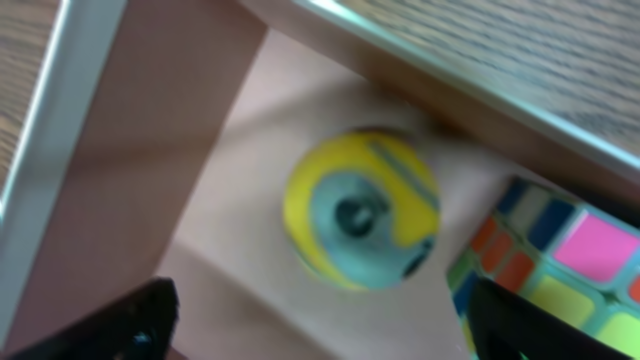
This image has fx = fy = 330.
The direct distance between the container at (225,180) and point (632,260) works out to 15.7 centimetres.
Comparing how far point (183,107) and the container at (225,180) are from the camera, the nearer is point (183,107).
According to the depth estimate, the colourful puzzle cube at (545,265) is 8.7 centimetres from the camera.
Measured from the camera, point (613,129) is 12.7 centimetres away.
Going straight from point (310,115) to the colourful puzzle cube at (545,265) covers 10.8 centimetres.
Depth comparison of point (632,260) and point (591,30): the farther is point (591,30).
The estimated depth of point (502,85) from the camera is 13.5 centimetres.
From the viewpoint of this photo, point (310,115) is 15.5 centimetres away.
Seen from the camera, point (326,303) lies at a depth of 16.5 centimetres.
